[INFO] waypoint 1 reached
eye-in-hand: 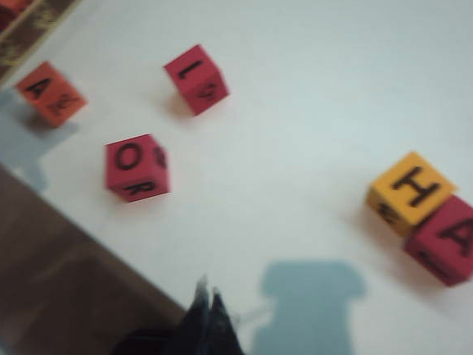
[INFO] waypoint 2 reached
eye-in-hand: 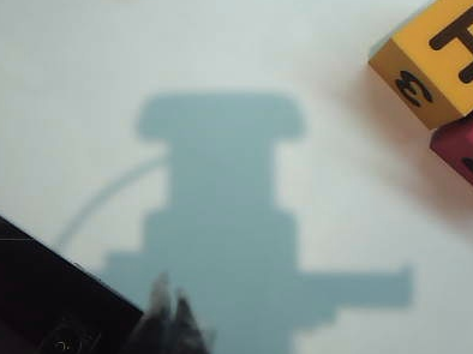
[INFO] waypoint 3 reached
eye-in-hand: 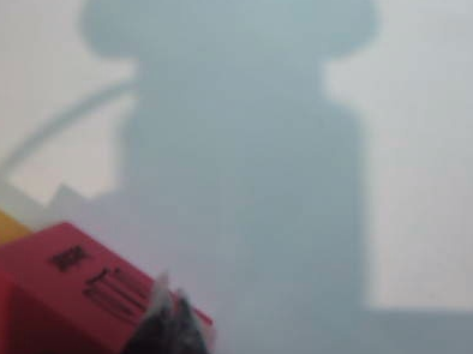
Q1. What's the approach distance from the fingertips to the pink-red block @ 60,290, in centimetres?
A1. 1.2

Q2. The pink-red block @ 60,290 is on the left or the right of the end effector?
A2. left

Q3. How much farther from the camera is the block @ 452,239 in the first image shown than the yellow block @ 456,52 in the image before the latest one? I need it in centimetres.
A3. 4.2

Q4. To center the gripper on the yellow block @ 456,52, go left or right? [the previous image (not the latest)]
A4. right

